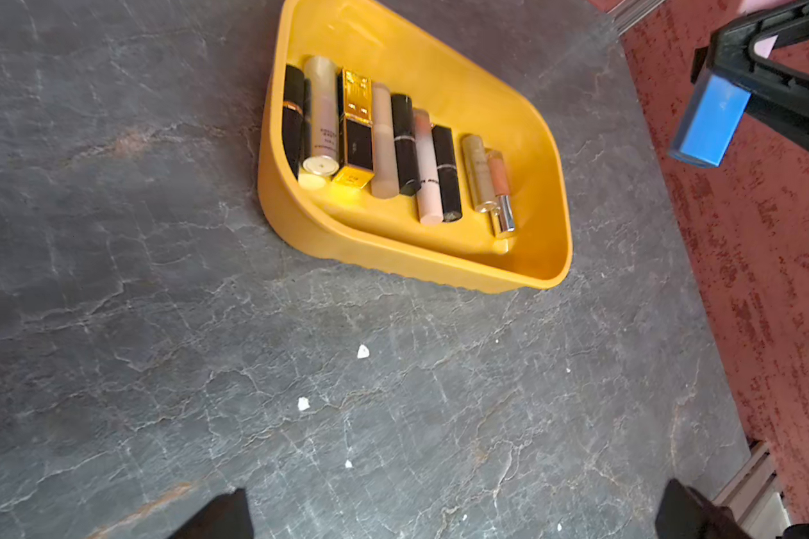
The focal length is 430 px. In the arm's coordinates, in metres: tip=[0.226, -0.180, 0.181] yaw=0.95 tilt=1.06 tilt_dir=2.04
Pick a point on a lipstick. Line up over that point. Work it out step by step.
Lipstick: pixel (444, 149)
Going straight down, the gripper lands at: (234, 489)
Gap right in the image: about 0.111 m
Gap up in the image: about 0.238 m
Image right, in the arm's axes = (cos(yaw), sin(yaw)) = (cos(0.95), sin(0.95)) = (0.582, 0.813)
Image up, in the arm's axes = (-sin(yaw), cos(yaw)) = (-0.813, 0.582)
Move = gap right * image right + gap up * image up = 0.111 * (0.582, 0.813) + 0.238 * (-0.813, 0.582) = (-0.129, 0.229) m
Goal = tip + move = (0.226, -0.180) + (-0.129, 0.229) = (0.097, 0.049) m
Distance to move = sqrt((-0.129)^2 + 0.229^2) = 0.263 m
Lined up already (within 0.02 m)? 0.263 >= 0.02, so no
